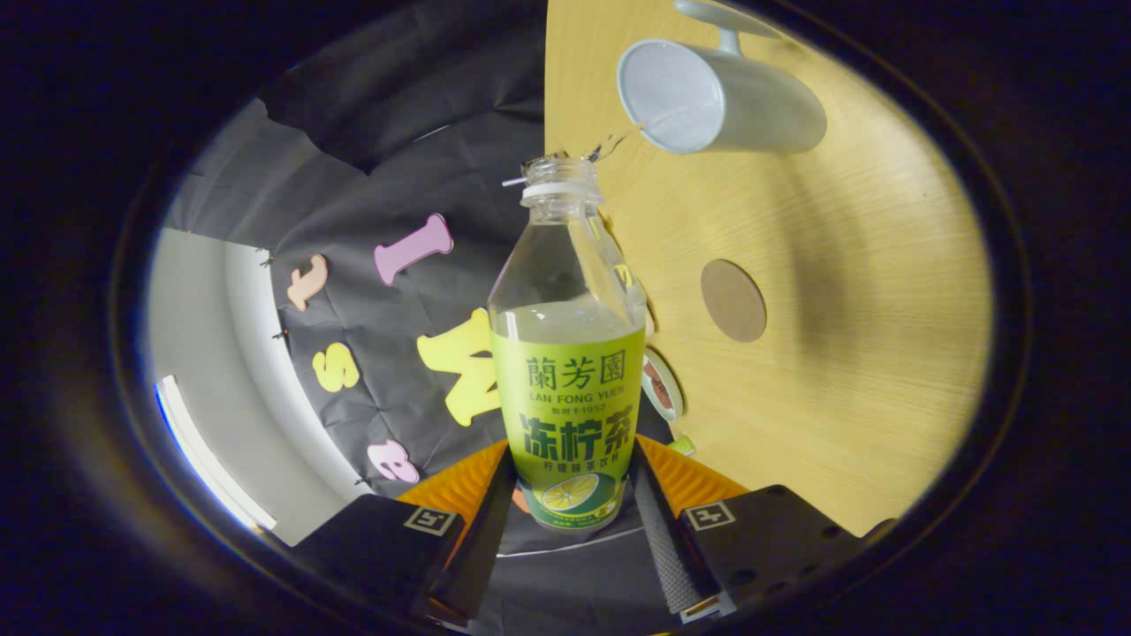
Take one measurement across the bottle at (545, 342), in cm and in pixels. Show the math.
Real size ≈ 5.5 cm
Opposite edges: (492, 339), (643, 349)
Size in pixels = √((643 - 492)² + (349 - 339)²) = 151 px
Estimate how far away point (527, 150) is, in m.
0.709
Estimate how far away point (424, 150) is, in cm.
67.5
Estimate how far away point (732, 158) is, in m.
0.164
